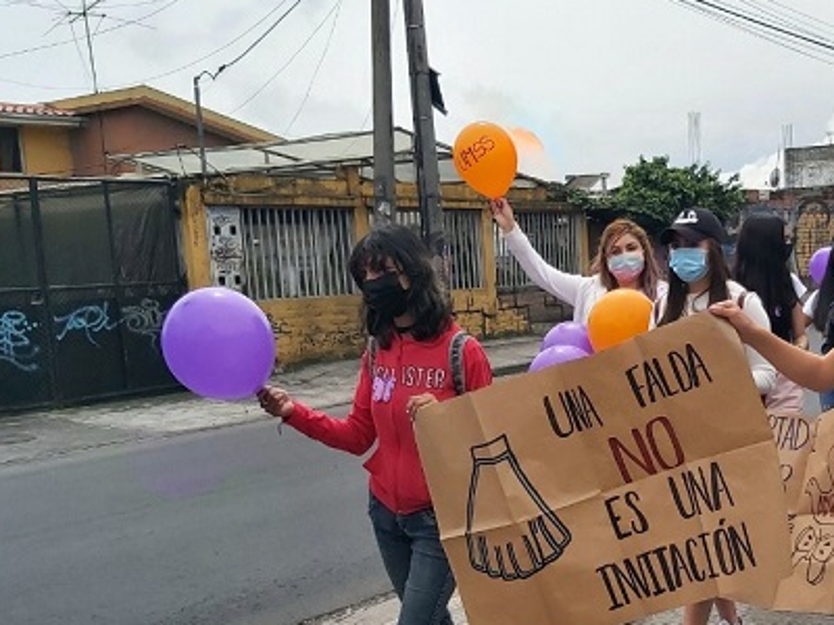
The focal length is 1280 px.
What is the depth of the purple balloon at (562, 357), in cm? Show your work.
Edge pixels: (528, 369), (588, 350)
True size: about 24.3 cm
Size in pixels = sqrt((588 - 528)^2 + (369 - 350)^2) = 63 px
Distance = focal length * true size / size in pixels = 1280 * 24.3 / 63 = 493.7 cm
